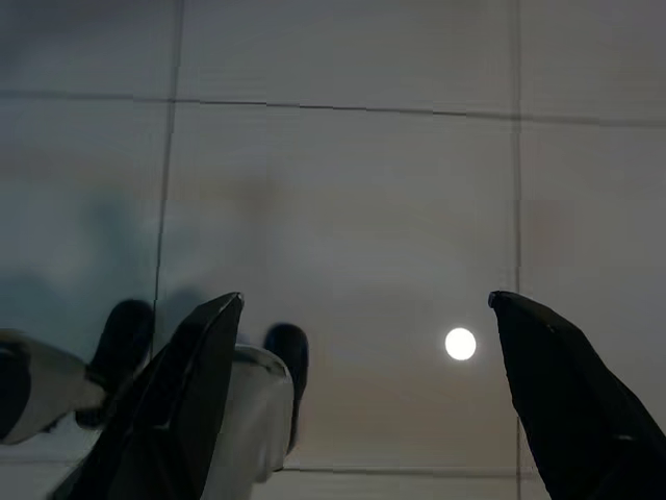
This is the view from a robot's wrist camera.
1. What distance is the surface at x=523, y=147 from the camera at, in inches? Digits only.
26.6
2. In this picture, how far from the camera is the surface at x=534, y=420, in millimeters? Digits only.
88
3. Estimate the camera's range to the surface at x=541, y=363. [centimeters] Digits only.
8.7
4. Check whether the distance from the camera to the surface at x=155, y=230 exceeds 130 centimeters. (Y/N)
N.
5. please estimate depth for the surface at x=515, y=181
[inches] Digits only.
26.4
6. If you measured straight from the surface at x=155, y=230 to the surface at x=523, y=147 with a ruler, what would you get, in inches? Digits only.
23.6
